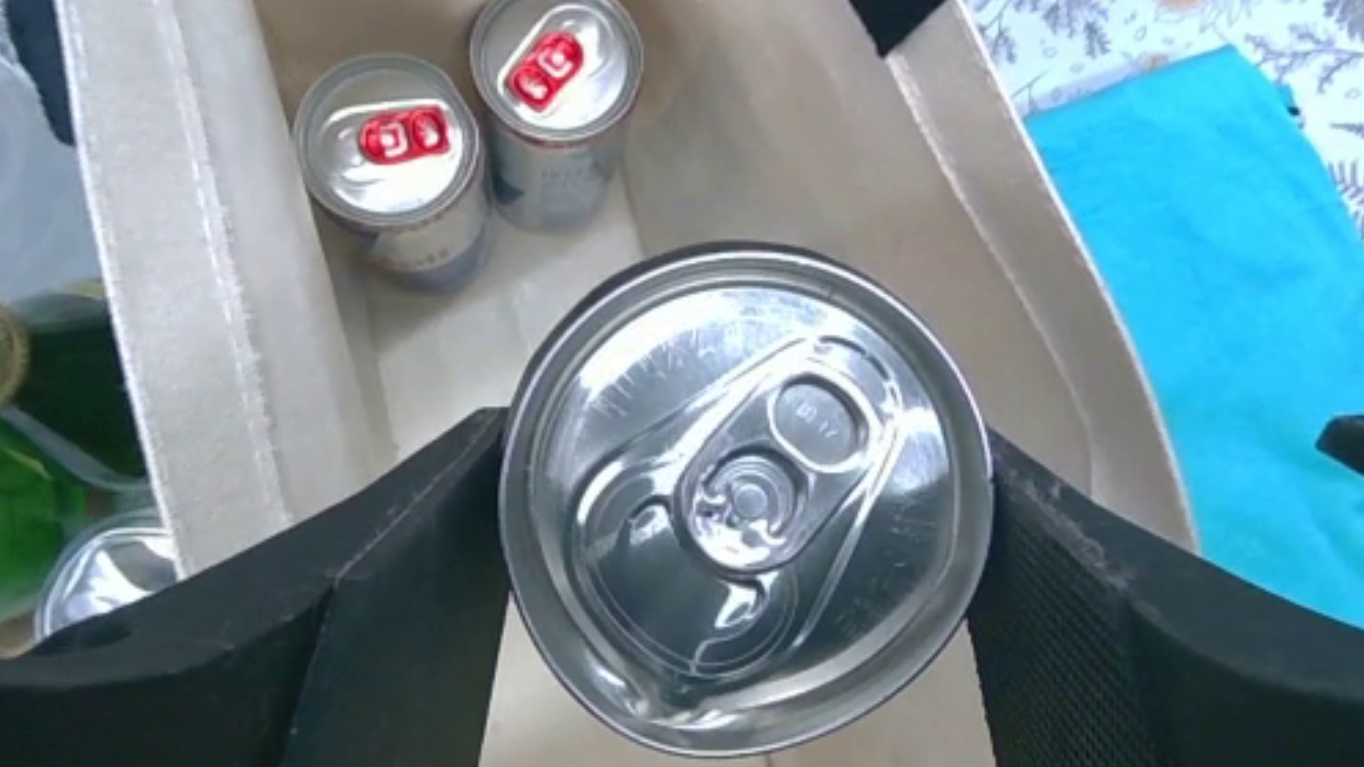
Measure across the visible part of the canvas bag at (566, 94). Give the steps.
Physical size ≈ 17.1 cm
Endpoints: (74, 108), (998, 82)
Apparent size = √((998 − 74)² + (108 − 82)²) = 924 px
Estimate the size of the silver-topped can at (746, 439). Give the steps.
Physical size ≈ 5.5 cm
Endpoints: (746, 246), (746, 751)
Apparent size = 751 − 246 = 505 px
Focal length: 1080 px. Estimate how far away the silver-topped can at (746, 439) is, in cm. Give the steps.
Depth = focal length × physical size ÷ apparent size = 1080 × 5.5 ÷ 505 = 11.8 cm
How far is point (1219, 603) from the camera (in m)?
0.083
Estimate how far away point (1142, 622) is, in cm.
7.8
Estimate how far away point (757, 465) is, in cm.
11.6
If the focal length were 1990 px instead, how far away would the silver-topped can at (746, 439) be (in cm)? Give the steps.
Depth = focal length × physical size ÷ apparent size = 1990 × 5.5 ÷ 505 = 21.7 cm
